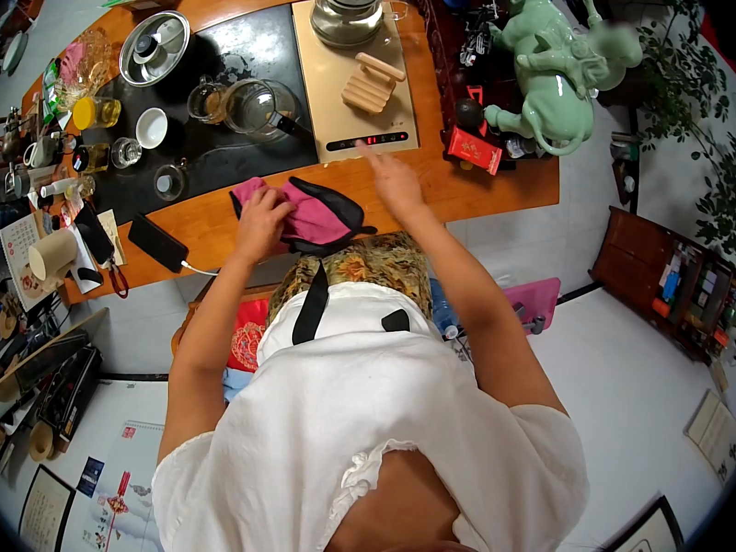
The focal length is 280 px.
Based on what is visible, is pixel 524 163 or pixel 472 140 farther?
pixel 524 163

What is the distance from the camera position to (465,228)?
1.438m

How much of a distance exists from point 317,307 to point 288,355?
0.349 feet

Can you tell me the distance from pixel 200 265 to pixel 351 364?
48.0cm

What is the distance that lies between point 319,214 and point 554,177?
59.0cm

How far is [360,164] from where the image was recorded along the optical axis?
52.7cm

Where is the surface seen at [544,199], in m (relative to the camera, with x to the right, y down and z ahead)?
(0.447, -0.185, 0.593)

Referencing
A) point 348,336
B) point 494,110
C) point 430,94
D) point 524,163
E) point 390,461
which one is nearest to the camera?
point 390,461

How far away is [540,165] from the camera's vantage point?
54.9 cm

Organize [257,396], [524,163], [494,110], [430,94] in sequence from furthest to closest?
[524,163]
[430,94]
[494,110]
[257,396]

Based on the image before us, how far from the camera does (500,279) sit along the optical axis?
1.461 m

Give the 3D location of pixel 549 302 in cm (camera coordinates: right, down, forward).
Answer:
(103.6, 16.5, 137.2)

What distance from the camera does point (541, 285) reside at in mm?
1330

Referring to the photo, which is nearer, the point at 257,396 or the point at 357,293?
the point at 257,396

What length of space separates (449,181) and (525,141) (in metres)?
0.191

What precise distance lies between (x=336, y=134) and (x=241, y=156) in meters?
0.194

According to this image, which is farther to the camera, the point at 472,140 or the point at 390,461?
the point at 472,140

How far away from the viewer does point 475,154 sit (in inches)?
17.63

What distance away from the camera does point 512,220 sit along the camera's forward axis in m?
1.433

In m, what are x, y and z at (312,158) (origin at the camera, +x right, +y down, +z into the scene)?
(-0.109, -0.230, 0.515)

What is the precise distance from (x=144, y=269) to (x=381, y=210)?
58.8 cm

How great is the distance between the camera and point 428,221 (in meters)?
0.433

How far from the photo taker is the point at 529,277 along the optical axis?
151.2cm
